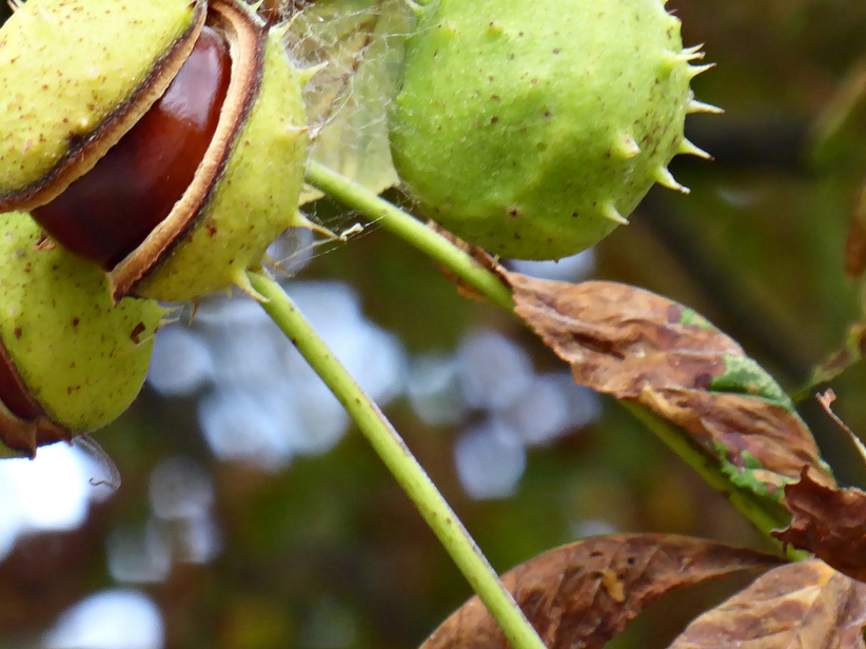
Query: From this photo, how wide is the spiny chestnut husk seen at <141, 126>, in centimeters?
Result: 5 cm
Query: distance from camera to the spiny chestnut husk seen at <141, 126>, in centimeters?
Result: 36 cm
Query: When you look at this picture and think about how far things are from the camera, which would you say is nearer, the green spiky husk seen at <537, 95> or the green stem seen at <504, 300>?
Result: the green spiky husk
